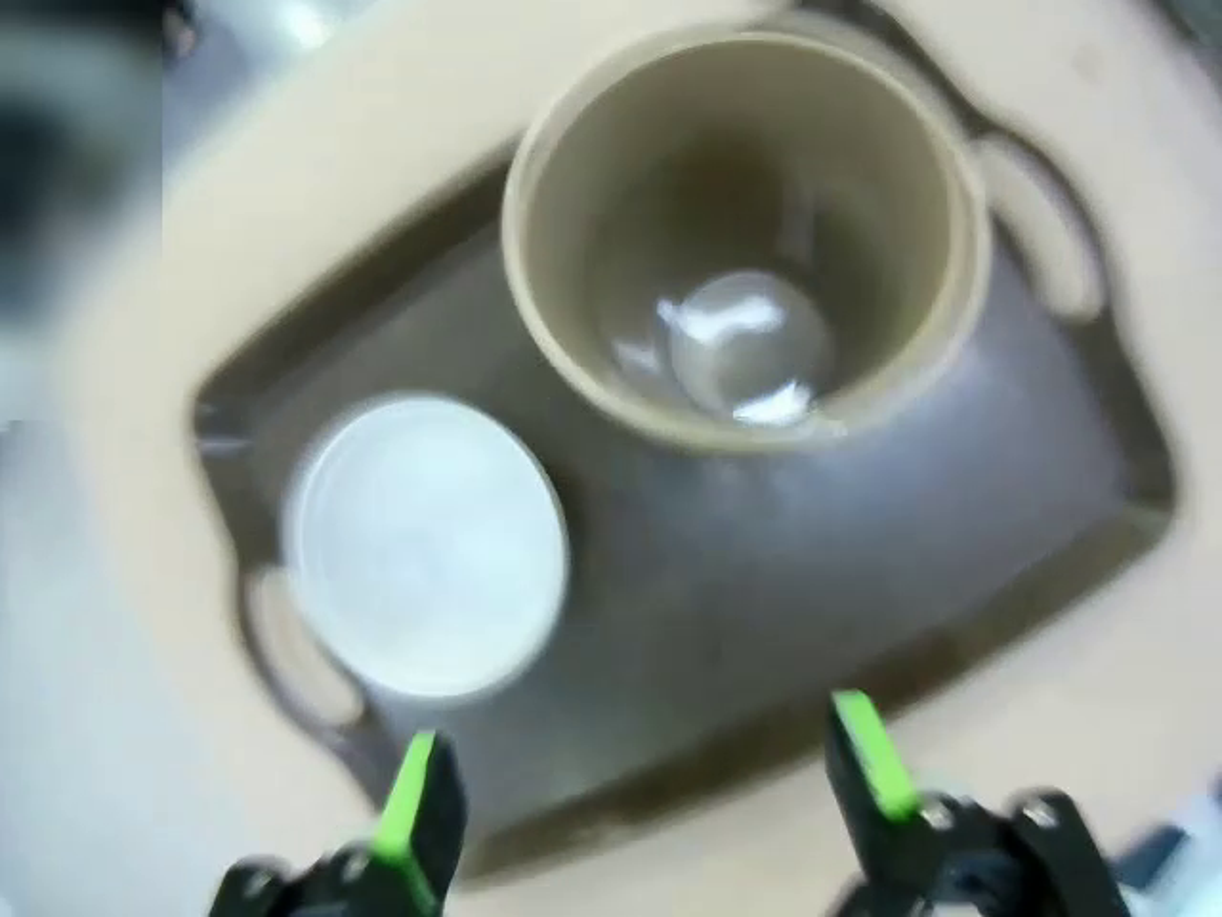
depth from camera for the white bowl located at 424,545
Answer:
28.7 cm
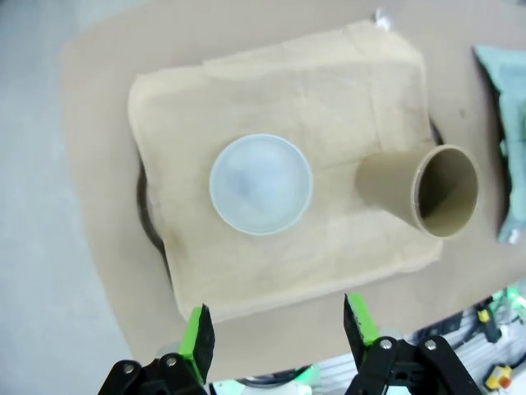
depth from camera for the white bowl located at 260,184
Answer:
37.3 cm
